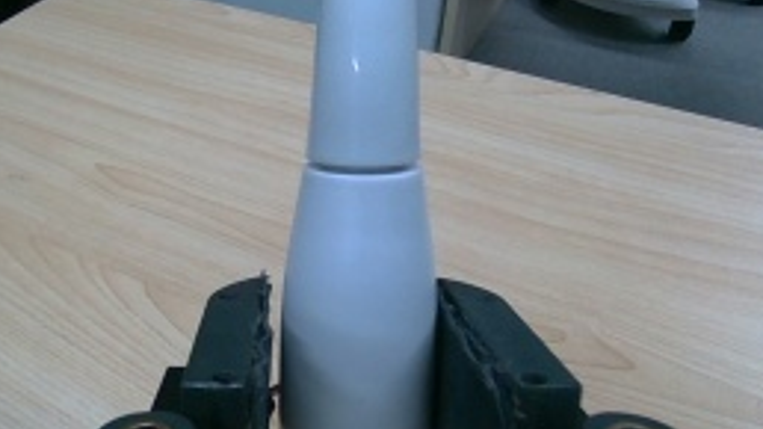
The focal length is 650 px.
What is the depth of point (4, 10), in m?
1.45
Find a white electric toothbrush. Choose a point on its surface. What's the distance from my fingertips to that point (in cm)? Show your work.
Where the fingertips would meet: pixel (345, 327), depth ≈ 11.2 cm
White electric toothbrush: pixel (359, 291), depth ≈ 8.7 cm
Ahead = object depth - fingertip depth = 8.7 - 11.2 = -2.5 cm
Right of the fingertips ≈ 0.0 cm
Down from the fingertips ≈ -0.6 cm
Total distance = sqrt(ahead^2 + right^2 + down^2) = sqrt((-2.5)^2 + 0.0^2 + (-0.6)^2) = 2.6 cm
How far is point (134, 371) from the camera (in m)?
0.24
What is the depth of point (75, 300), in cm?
26.1
